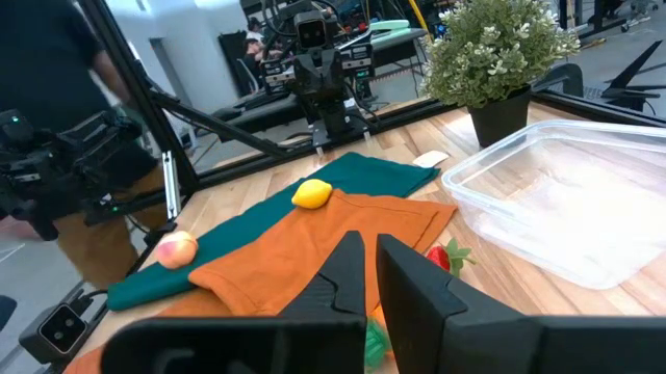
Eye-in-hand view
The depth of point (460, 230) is 37.4 cm.
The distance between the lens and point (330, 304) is 6.1 cm.
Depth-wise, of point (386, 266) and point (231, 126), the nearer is point (386, 266).
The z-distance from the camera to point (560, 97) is 56.7 cm.
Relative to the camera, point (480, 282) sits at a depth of 30.1 cm.
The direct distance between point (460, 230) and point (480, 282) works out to 8.3 cm.
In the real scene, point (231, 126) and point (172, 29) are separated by 381.0 cm, point to point.
